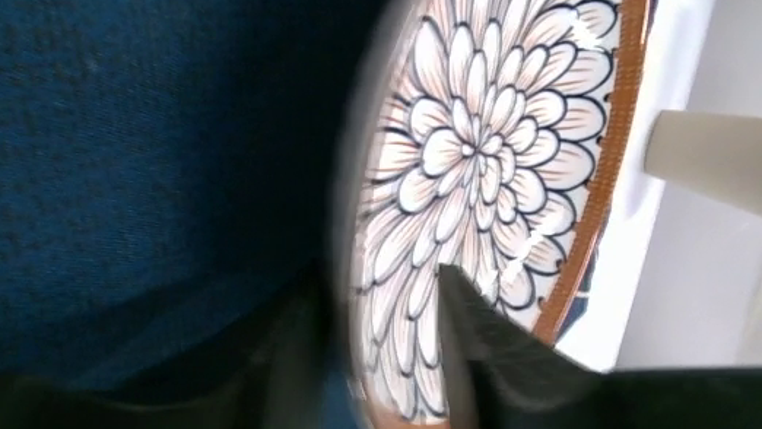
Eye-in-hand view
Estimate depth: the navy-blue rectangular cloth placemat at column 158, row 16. 10.1 cm
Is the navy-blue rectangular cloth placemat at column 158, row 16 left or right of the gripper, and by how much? 3.8 cm left
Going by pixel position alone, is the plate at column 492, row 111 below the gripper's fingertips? no
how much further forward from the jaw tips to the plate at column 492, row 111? 7.6 cm
